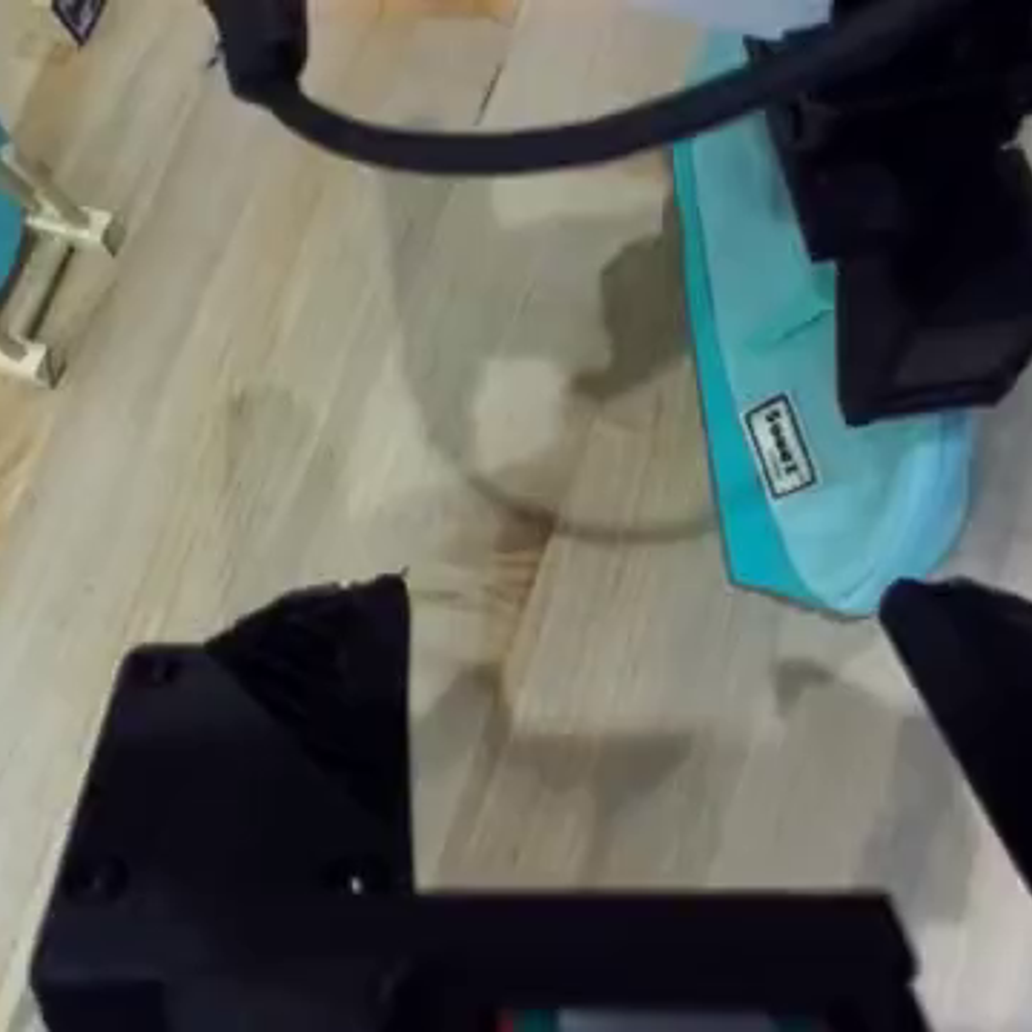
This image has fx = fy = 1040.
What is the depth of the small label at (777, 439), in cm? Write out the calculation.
True size ≈ 3.1 cm
Edge pixels: (765, 403), (794, 490)
Size in pixels = √((794 − 765)² + (490 − 403)²) = 92 px
Depth = focal length × true size ÷ size in pixels = 1040 × 3.1 ÷ 92 = 35.0 cm
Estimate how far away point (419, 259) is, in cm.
44.8
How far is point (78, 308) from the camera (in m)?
0.480
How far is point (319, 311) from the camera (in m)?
0.452
